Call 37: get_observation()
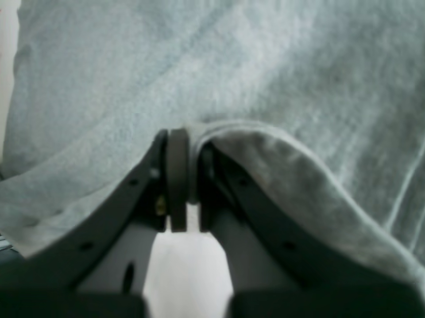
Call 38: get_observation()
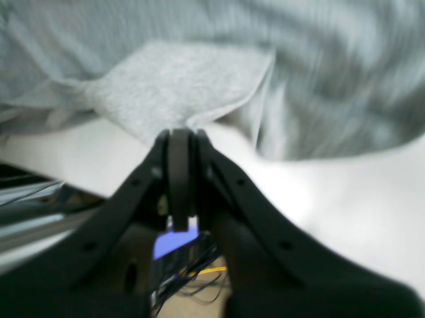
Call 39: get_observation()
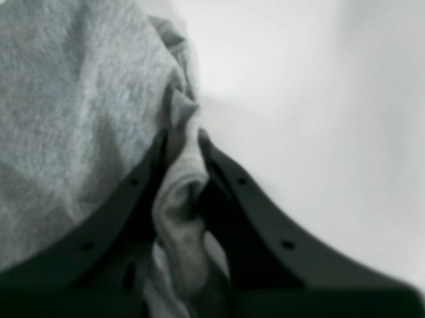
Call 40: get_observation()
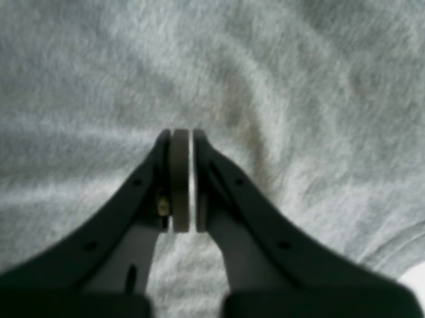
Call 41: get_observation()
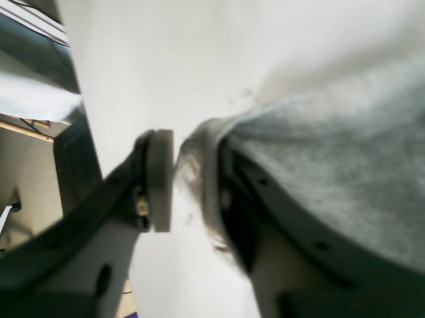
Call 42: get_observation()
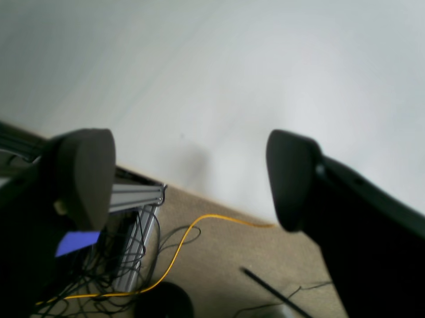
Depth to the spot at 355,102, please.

approximately 18.8 cm

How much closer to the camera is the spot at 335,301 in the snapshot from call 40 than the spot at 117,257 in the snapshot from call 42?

78.8 cm

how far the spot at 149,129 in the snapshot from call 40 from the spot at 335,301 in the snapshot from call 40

approximately 14.6 cm

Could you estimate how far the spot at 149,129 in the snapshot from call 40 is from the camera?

approximately 16.5 cm

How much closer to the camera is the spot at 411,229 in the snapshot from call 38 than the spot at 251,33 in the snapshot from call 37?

5.2 cm

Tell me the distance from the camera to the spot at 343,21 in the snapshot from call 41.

approximately 18.7 cm

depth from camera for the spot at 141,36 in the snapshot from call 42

approximately 18.5 cm

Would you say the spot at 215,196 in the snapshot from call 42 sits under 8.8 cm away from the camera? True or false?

false

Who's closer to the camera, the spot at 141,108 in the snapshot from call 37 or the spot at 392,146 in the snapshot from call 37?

the spot at 392,146 in the snapshot from call 37

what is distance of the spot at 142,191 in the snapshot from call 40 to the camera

approximately 7.7 cm

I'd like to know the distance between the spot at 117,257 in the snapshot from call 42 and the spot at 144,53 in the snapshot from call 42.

approximately 82.8 cm

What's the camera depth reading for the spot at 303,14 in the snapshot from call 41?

approximately 19.9 cm

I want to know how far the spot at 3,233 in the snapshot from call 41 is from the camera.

approximately 155.4 cm

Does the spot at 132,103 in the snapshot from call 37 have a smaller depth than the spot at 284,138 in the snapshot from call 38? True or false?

false

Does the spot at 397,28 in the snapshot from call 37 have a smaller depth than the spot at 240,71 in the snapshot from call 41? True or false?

true

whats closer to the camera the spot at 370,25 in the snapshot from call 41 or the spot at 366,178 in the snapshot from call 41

the spot at 366,178 in the snapshot from call 41

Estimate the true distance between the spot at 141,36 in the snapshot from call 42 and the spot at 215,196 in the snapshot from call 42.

approximately 13.5 cm

